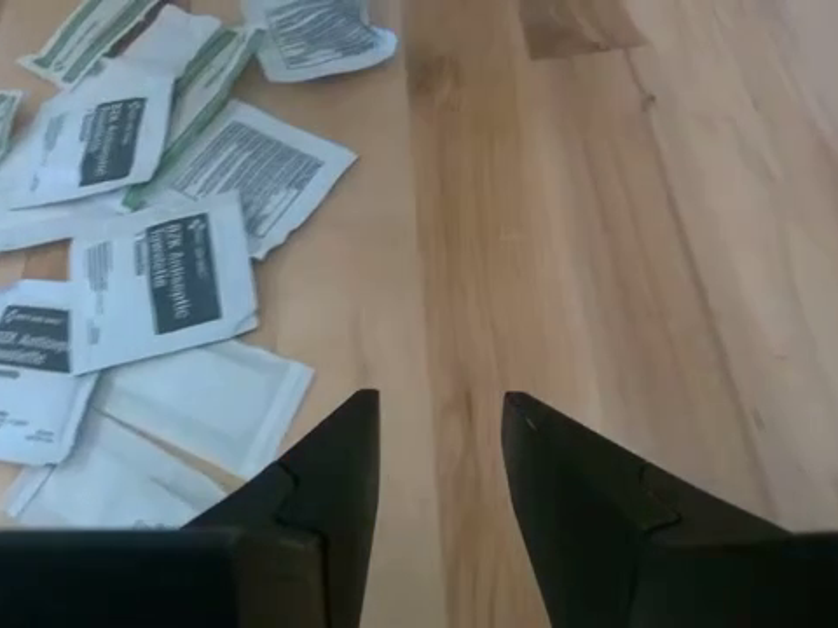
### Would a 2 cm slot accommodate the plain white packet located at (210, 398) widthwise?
no

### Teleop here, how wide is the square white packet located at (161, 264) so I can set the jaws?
Around 5.5 cm, I'd say.

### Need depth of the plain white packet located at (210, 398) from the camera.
Roughly 15.7 cm.

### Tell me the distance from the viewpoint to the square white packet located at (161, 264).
About 17.6 cm.

